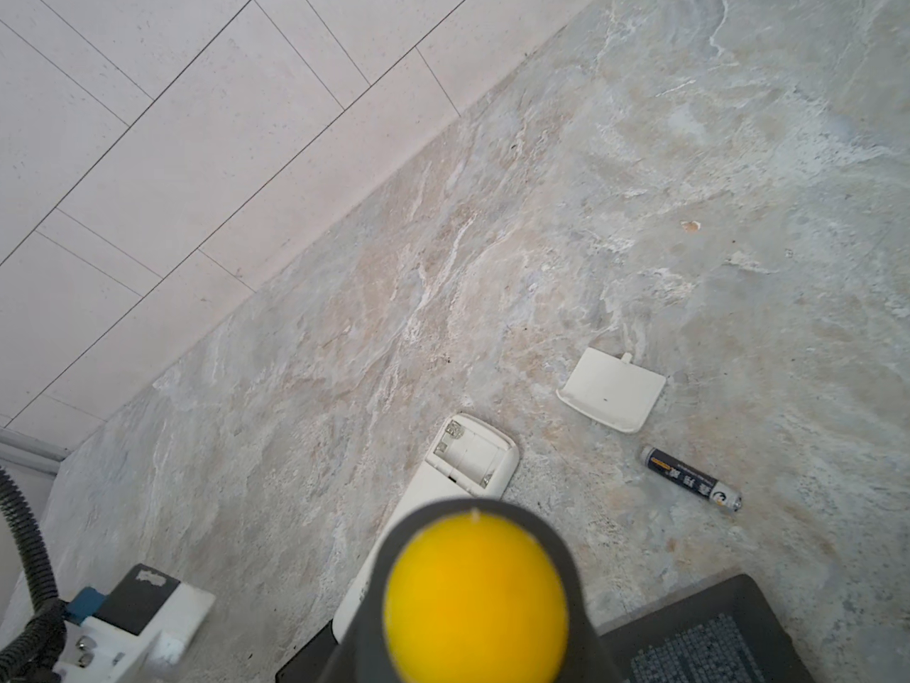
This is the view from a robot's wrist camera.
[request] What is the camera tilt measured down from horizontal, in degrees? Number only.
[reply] 43
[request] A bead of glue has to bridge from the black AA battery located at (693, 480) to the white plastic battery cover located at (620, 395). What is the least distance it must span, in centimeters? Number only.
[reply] 1
